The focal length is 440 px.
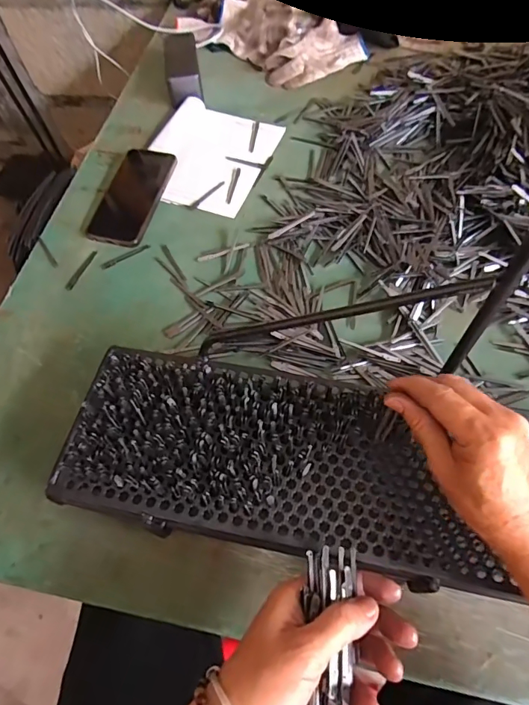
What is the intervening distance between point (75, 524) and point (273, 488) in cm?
19.9

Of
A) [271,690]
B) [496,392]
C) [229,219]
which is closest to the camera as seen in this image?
[271,690]

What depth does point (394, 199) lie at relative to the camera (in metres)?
0.57

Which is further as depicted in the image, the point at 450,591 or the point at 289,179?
the point at 289,179

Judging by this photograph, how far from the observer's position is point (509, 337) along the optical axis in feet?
1.56

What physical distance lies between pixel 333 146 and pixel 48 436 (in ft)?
1.75

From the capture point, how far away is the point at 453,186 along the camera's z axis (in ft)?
1.85

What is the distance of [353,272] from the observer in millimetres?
531

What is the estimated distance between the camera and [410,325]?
47.4 cm

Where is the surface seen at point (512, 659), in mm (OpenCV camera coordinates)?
(191, 237, 338)

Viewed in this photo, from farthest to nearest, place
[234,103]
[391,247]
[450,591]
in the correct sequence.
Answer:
[234,103] → [391,247] → [450,591]

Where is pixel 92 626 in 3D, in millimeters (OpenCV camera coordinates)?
(-174, 277, 442)

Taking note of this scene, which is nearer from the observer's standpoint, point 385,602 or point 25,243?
point 385,602

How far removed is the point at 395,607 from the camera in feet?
1.19

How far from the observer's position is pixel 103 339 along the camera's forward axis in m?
0.50

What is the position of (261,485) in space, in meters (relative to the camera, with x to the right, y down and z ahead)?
(-0.003, 0.105, 0.346)

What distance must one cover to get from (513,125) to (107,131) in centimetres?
57.7

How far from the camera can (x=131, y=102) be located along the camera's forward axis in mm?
721

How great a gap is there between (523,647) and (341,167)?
22.45 inches

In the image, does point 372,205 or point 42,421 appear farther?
point 372,205

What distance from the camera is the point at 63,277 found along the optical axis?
554 mm

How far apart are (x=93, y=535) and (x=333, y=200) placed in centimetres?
48.8

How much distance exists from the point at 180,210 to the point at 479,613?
554 mm
